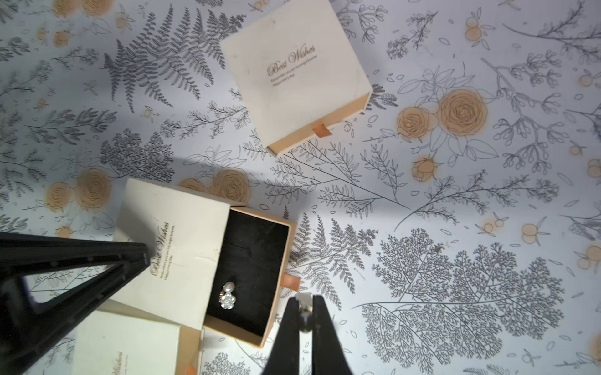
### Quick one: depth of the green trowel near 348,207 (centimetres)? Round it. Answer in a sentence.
I can't tell, because I don't see any green trowel.

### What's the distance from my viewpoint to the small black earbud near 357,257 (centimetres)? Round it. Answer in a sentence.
This image doesn't seem to have a small black earbud in it.

